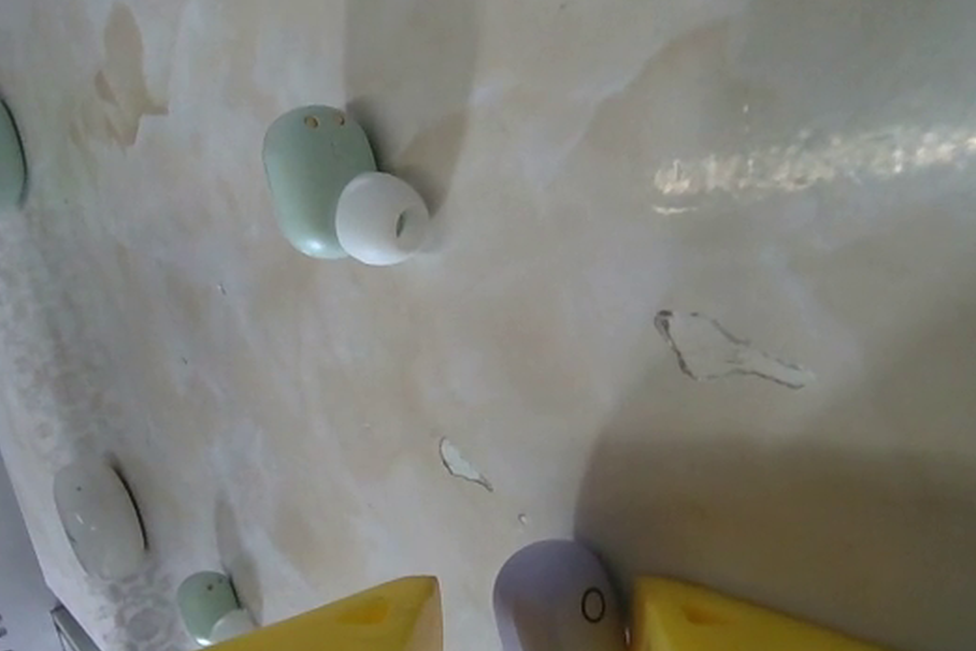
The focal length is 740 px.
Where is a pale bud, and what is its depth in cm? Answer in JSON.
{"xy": [100, 519], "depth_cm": 27.2}
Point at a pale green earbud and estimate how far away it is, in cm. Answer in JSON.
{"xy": [318, 178], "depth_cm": 9.8}
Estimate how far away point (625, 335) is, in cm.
8.3
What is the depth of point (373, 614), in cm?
8.0
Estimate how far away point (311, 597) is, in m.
0.18
